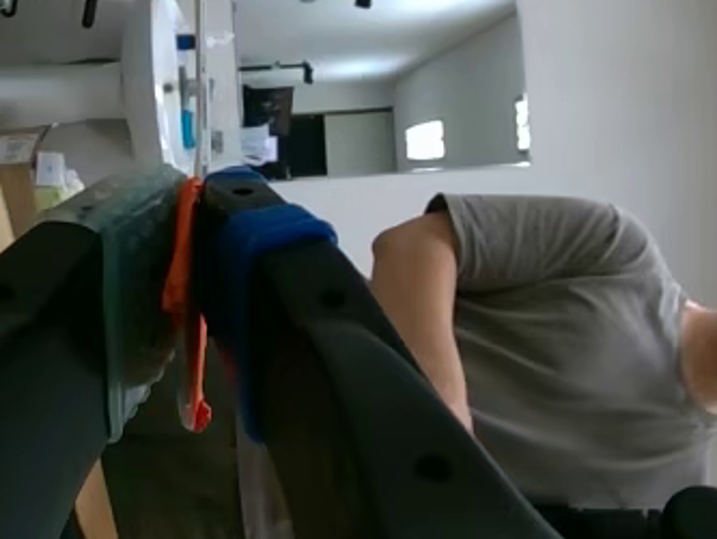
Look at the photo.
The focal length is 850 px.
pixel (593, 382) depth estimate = 40.8 inches
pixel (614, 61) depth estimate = 103.6 inches
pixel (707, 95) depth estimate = 104.7 inches
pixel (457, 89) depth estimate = 119.7 inches
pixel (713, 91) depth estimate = 104.7 inches
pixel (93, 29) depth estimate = 96.6 inches
